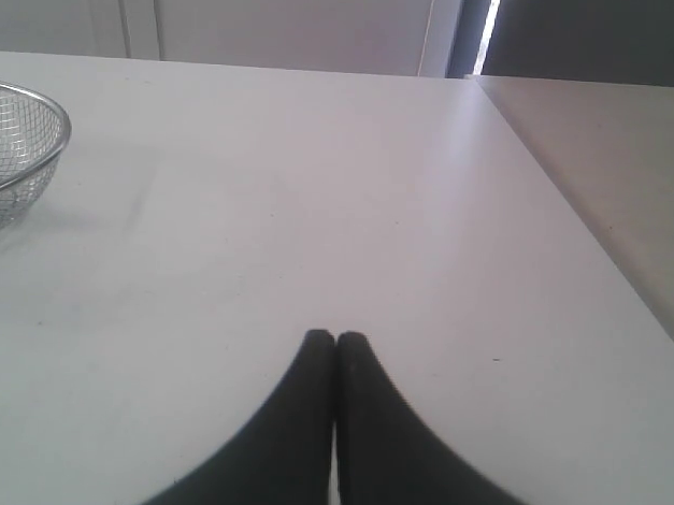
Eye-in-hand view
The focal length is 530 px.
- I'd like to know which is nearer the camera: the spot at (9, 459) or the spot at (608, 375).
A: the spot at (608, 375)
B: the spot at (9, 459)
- B: the spot at (9, 459)
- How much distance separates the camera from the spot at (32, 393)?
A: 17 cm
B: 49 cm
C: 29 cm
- C: 29 cm
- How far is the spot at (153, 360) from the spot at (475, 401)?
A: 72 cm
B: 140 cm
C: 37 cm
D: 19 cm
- D: 19 cm
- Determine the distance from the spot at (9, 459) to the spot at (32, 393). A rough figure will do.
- 4 cm.
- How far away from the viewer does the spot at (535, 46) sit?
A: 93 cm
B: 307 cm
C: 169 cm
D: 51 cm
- A: 93 cm
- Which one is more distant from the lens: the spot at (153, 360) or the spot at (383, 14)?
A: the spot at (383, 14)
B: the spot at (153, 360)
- A: the spot at (383, 14)
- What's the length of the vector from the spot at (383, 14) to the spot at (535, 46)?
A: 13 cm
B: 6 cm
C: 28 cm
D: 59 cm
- C: 28 cm
